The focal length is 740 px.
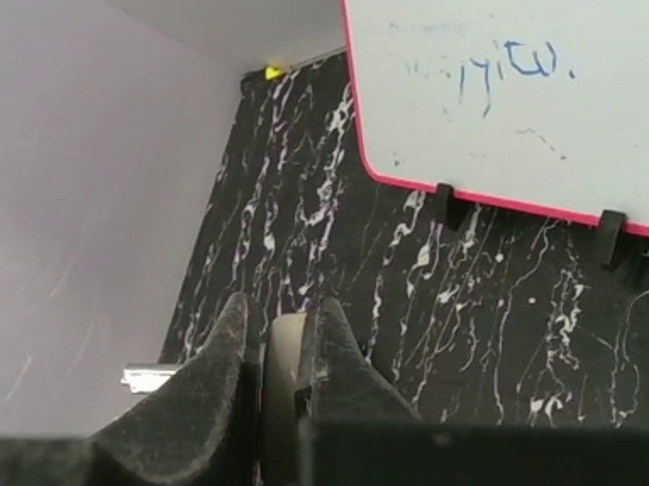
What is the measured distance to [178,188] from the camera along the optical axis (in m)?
0.985

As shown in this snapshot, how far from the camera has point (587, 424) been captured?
450 mm

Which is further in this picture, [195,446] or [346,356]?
[346,356]

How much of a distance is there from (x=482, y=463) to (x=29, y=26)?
3.124 ft

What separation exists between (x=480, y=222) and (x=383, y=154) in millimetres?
103

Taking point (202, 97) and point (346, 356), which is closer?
point (346, 356)

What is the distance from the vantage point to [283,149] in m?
0.864

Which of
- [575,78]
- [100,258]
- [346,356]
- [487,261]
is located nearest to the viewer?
[346,356]

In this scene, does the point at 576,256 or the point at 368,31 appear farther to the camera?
the point at 368,31

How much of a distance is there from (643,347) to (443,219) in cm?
17.4

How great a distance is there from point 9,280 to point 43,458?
89.1 centimetres

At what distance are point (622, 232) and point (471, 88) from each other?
148 millimetres

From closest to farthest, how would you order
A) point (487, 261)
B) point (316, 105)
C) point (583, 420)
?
point (583, 420), point (487, 261), point (316, 105)

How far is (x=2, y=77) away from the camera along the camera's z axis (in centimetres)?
85.1

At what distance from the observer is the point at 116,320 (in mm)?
926

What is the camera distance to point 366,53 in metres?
0.602

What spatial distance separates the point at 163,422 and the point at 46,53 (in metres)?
0.895

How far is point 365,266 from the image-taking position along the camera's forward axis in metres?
0.671

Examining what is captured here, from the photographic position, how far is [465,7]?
488 millimetres

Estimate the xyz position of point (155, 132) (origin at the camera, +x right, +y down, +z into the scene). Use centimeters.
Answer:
(-22.3, -14.5, 96.5)

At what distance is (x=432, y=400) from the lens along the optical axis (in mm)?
553

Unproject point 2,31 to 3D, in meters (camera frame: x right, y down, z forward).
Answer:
(-0.377, -0.248, 0.853)

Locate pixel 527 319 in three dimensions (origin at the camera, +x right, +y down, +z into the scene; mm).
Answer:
(141, 53, 511)
